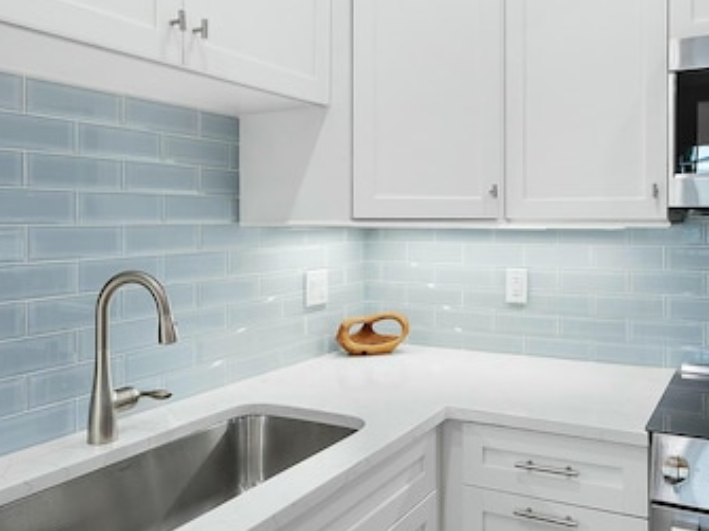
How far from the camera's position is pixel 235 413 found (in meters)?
1.79

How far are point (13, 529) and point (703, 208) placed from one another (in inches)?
60.9

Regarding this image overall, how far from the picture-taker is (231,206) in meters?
1.97

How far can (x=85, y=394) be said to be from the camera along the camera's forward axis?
1.63 metres

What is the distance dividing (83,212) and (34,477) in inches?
21.4

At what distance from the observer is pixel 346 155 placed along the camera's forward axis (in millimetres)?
1850

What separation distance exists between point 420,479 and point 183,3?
1145 mm

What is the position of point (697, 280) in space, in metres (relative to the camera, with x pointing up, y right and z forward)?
(-0.04, 0.99, 1.93)

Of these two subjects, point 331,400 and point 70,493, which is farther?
point 331,400

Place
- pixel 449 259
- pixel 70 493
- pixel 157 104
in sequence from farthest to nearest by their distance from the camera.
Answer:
pixel 449 259, pixel 157 104, pixel 70 493

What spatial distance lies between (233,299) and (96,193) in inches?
19.9

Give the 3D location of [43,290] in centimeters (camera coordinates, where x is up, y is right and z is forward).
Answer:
(-5, -62, 153)

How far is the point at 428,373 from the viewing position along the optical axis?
80.4 inches

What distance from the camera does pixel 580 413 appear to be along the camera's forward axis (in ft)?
5.26

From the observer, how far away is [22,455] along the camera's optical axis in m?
1.48

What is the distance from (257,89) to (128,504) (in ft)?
2.99

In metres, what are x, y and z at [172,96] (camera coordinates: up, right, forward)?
(0.40, -0.41, 1.68)

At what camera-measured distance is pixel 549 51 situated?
5.79ft

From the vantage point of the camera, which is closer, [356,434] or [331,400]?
[356,434]

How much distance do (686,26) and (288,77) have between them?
962mm

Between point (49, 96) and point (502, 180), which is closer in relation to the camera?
point (49, 96)

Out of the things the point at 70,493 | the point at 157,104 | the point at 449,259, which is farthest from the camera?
the point at 449,259

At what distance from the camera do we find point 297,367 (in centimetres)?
219
